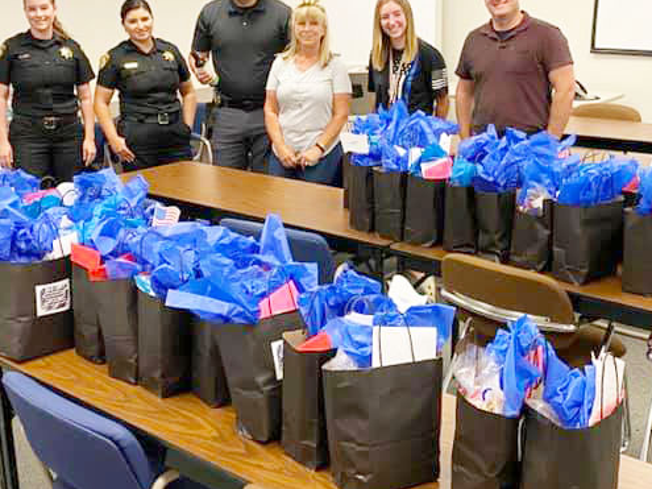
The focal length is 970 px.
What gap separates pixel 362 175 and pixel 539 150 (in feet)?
2.16

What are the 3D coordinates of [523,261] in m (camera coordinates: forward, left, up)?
(2.87, -0.59, -0.05)

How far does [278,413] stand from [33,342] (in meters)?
0.75

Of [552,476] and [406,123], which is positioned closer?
[552,476]

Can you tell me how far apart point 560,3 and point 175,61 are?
3.19 metres

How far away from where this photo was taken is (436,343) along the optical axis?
5.32 ft

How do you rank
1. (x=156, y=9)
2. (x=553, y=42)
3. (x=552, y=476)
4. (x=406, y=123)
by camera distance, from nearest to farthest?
(x=552, y=476) < (x=406, y=123) < (x=553, y=42) < (x=156, y=9)

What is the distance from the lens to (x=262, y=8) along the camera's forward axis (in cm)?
498

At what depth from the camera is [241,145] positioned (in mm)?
4929

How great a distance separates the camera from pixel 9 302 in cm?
227

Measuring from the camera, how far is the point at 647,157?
434 centimetres

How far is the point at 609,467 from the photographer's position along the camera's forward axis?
59.8 inches

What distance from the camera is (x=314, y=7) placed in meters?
4.30

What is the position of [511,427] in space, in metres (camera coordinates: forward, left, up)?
(1.49, -0.29, -0.28)

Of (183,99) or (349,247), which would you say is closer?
(349,247)

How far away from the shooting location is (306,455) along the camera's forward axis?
69.9 inches

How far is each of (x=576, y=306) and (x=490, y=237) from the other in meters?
0.36

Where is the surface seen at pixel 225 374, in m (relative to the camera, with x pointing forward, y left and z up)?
(1.95, 0.20, -0.26)

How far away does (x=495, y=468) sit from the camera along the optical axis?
5.00 feet

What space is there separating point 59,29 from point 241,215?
189cm

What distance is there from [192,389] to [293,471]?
1.33ft

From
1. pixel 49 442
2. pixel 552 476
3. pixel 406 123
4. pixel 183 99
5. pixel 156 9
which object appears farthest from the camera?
pixel 156 9

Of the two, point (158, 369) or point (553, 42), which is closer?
point (158, 369)
